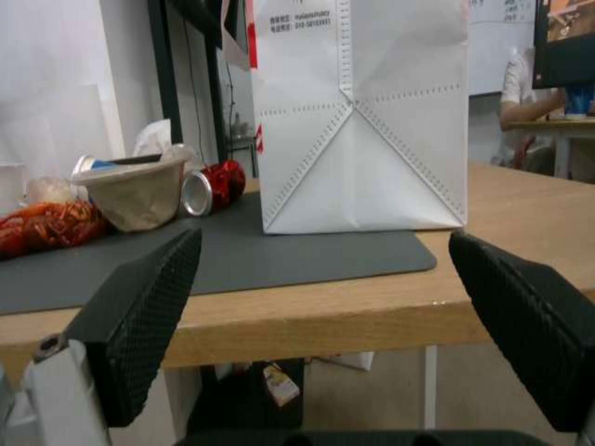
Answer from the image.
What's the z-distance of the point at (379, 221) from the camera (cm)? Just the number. 28.6
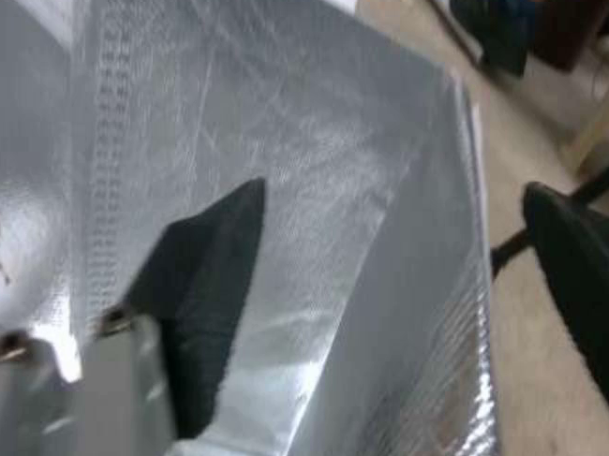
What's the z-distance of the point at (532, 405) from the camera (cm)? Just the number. 42.0
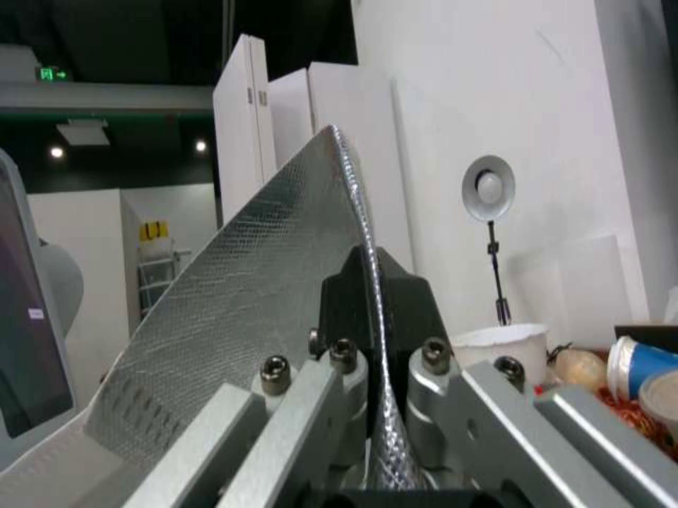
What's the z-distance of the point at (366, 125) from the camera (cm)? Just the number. 155.2
